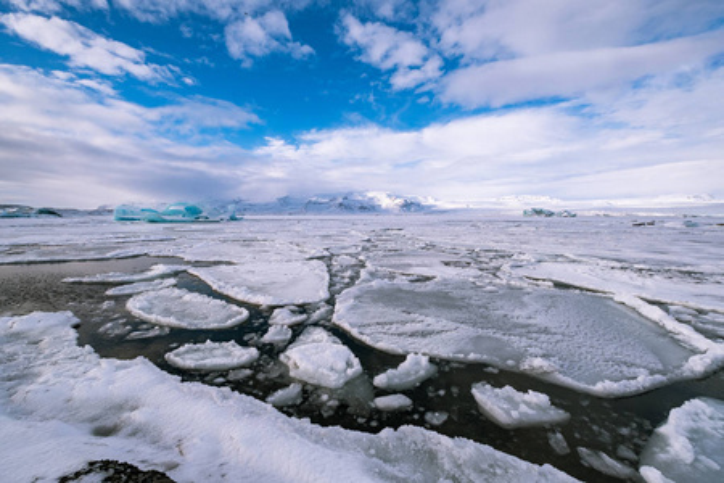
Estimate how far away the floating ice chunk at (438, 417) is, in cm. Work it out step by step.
Edges: (424, 417), (448, 417)
Actual size ≈ 14.8 cm
Size in pixels = 448 - 424 = 24 px
Focal length ≈ 300 px
Depth = focal length * actual size / size in pixels = 300 * 14.8 / 24 = 185.0 cm
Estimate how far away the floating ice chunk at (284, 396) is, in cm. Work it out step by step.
Edges: (267, 402), (302, 385)
Actual size ≈ 25.9 cm
Size in pixels = sqrt((302 - 267)^2 + (402 - 385)^2) = 39 px
Depth = focal length * actual size / size in pixels = 300 * 25.9 / 39 = 199.2 cm
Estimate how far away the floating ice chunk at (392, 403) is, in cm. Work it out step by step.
Edges: (372, 404), (412, 401)
Actual size ≈ 26.2 cm
Size in pixels = sqrt((412 - 372)^2 + (404 - 401)^2) = 40 px
Depth = focal length * actual size / size in pixels = 300 * 26.2 / 40 = 196.5 cm
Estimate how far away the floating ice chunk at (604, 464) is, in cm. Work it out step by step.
Edges: (577, 450), (638, 477)
Actual size ≈ 34.1 cm
Size in pixels = sqrt((638 - 577)^2 + (477 - 450)^2) = 67 px
Depth = focal length * actual size / size in pixels = 300 * 34.1 / 67 = 152.7 cm
